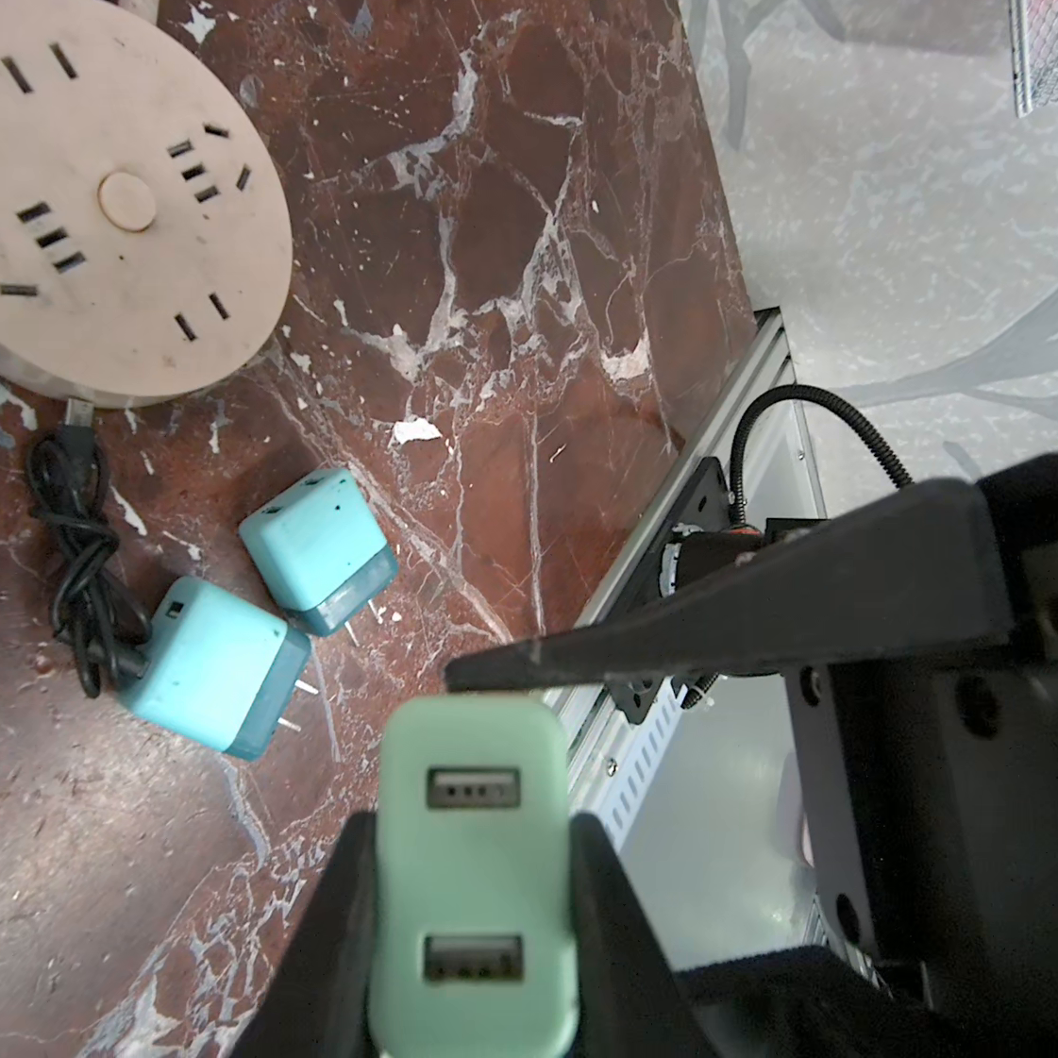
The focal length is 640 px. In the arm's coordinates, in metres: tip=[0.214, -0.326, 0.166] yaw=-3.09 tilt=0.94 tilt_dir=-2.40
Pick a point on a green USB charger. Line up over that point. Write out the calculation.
Green USB charger: pixel (476, 977)
Going straight down, the gripper lands at: (150, 704)
Offset right in the image ≈ -0.012 m (measured in the arm's xy plane; from this camera angle, the point appears right of the landing spot)
Offset up in the image ≈ -0.005 m
Image right, in the arm's axes = (cos(yaw), sin(yaw)) = (cos(-3.09), sin(-3.09)) = (-0.999, -0.052)
Image up, in the arm's axes = (-sin(yaw), cos(yaw)) = (0.052, -0.999)
Move = offset right · image right + offset up · image up = -0.012 · (-0.999, -0.052) + (-0.005) · (0.052, -0.999) = (0.012, 0.006) m
New position = tip + move = (0.214, -0.326) + (0.012, 0.006) = (0.226, -0.320) m
Distance to move = √(0.012² + 0.006²) = 0.013 m
Lined up already (within 0.02 m)? 0.013 < 0.02, so yes
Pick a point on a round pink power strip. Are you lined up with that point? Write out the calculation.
Round pink power strip: pixel (73, 178)
Going straight down, the gripper lands at: (150, 704)
Offset right in the image ≈ -0.026 m
Offset up in the image ≈ 0.134 m
Image right, in the arm's axes = (cos(yaw), sin(yaw)) = (cos(-3.09), sin(-3.09)) = (-0.999, -0.052)
Image up, in the arm's axes = (-sin(yaw), cos(yaw)) = (0.052, -0.999)
Move = offset right · image right + offset up · image up = -0.026 · (-0.999, -0.052) + 0.134 · (0.052, -0.999) = (0.033, -0.133) m
New position = tip + move = (0.214, -0.326) + (0.033, -0.133) = (0.247, -0.459) m
Distance to move = √(0.033² + (-0.133)²) = 0.137 m
Lined up (within 0.02 m)? 0.137 ≥ 0.02, so no
